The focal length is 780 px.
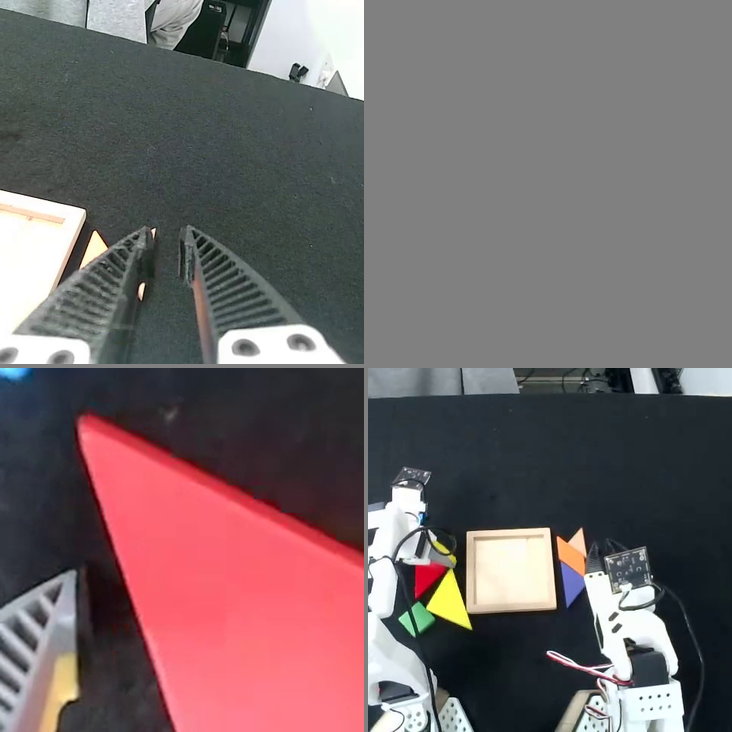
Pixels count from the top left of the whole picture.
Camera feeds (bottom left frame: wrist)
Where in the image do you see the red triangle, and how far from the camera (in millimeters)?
[273,649], 111 millimeters

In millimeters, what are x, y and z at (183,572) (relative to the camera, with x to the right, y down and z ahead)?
(0, 3, 106)

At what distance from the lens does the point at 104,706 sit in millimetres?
120

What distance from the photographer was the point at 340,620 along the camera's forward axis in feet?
0.360

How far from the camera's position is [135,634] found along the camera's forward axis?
0.373ft

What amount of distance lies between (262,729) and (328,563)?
2.7 centimetres

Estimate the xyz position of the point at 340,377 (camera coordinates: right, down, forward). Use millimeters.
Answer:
(20, -22, 100)

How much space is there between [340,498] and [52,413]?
40mm

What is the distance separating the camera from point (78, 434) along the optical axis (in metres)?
0.101

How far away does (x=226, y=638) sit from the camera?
0.111 metres

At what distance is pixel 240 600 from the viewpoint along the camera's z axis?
108 mm

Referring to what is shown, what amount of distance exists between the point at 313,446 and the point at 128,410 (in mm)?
25

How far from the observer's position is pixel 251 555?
0.105 meters

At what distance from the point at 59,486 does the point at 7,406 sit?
1.3cm

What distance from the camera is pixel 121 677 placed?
0.386 ft
